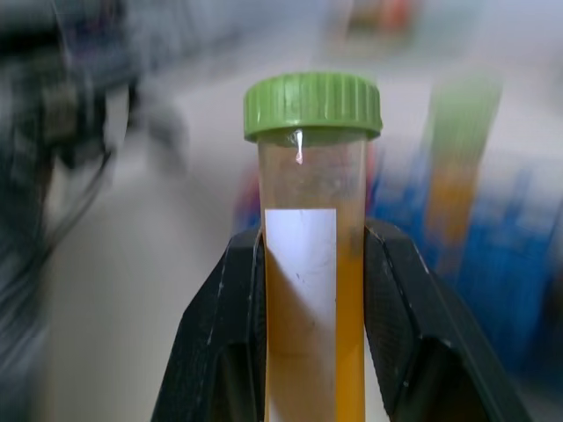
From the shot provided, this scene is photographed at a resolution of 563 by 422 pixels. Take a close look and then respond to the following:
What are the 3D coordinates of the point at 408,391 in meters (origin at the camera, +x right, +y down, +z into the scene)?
(0.024, 0.033, 0.062)

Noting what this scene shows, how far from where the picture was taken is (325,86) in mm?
73

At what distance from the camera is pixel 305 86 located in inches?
2.86

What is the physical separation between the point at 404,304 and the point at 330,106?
0.138 ft

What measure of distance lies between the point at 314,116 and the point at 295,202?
0.019 metres

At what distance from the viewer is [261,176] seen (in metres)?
0.084

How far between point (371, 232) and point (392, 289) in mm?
17

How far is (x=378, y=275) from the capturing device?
7.7 centimetres

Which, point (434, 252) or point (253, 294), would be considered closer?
point (253, 294)

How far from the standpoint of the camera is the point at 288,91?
0.241 feet

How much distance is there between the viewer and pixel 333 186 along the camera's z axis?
7.7cm

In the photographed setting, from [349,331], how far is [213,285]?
3.5cm

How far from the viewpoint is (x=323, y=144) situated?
7.6 centimetres

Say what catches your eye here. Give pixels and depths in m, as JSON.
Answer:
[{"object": "yellow tube", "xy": [308, 265], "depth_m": 0.077}]

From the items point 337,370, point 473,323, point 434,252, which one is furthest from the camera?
point 434,252

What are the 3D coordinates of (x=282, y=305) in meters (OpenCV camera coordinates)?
(0.001, 0.022, 0.080)

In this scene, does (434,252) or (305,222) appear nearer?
(305,222)

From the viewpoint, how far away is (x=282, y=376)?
82 millimetres
